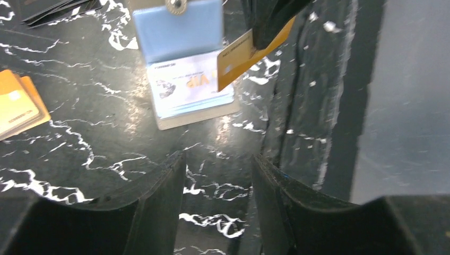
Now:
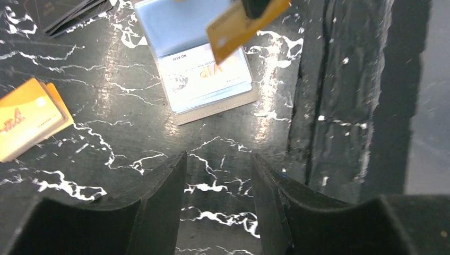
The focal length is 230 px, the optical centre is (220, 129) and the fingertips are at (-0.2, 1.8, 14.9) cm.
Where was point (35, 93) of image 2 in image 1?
[9, 85]
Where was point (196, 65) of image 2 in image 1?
[184, 74]
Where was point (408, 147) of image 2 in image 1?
[355, 161]
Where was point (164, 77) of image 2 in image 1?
[151, 83]
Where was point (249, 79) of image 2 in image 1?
[231, 93]
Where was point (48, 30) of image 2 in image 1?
[27, 20]
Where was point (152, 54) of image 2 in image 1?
[140, 59]
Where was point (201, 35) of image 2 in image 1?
[193, 48]
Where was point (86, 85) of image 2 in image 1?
[67, 82]
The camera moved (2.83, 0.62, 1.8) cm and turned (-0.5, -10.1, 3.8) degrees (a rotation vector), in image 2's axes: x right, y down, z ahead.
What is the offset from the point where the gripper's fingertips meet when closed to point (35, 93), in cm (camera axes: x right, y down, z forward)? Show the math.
Same point in image 1: (9, 85)
Lens distortion: small
With the camera's turn undone = (9, 85) rotated by (0.5, 10.1, -3.8) degrees = (72, 100)
Parallax in x = 72 - 35 = 37 px
Pixels from centre = 72 - 220 = -148 px
Depth = (focal length * move right - pixels from centre * move ahead) / parallax = (230 * 2.83 - (-148) * 1.8) / 37 = (650.9 - (-266.4)) / 37 = 917.3 / 37 = 24.8 cm
Right of the camera ~ -20.3 cm
Down from the camera ~ -4.0 cm
Offset = (right, down, depth) - fingertips = (-20.3, -4.0, 24.8) - (-0.2, 1.8, 14.9) = (-20.1, -5.8, 9.9) cm
Is that point where the fingertips would close? no
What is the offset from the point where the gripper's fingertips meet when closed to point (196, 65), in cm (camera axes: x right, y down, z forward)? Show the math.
Same point in image 1: (184, 74)
Lens distortion: small
With the camera's turn undone = (184, 74) rotated by (0.5, 10.1, -3.8) degrees = (221, 74)
Parallax in x = 221 - 196 = 25 px
Pixels from centre = 221 - 220 = 1 px
Depth = (focal length * move right - pixels from centre * move ahead) / parallax = (230 * 2.83 - 1 * 1.8) / 25 = (650.9 - 1.8) / 25 = 649.1 / 25 = 26.0 cm
Right of the camera = (x - centre x) * depth / focal length = (196 - 220) * 26.0 / 230 = -2.7 cm
Down from the camera = (y - centre y) * depth / focal length = (65 - 129) * 26.0 / 230 = -7.2 cm
Offset = (right, down, depth) - fingertips = (-2.7, -7.2, 26.0) - (-0.2, 1.8, 14.9) = (-2.5, -9.0, 11.1) cm
Is that point where the fingertips would close? no
